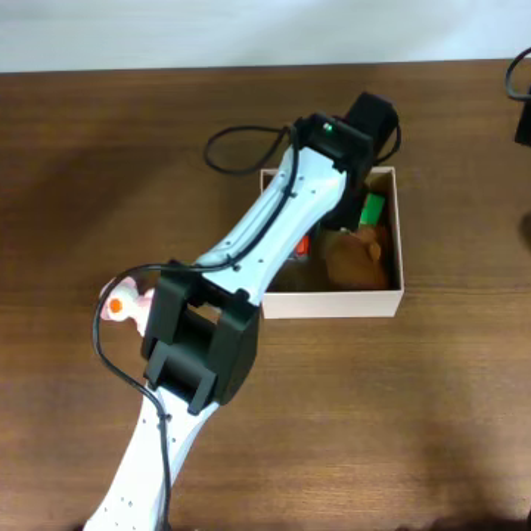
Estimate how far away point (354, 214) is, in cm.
84.5
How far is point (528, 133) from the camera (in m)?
0.705
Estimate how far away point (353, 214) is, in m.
0.844
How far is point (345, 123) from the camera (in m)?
0.674
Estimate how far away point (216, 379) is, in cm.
59.2
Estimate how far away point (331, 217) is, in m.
0.835
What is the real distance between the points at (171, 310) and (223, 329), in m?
0.051
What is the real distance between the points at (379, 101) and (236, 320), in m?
0.325
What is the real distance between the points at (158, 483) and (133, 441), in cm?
4.6
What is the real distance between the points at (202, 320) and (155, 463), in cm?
14.4
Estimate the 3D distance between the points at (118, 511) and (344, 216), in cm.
42.3
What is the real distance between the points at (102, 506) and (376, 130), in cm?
48.4
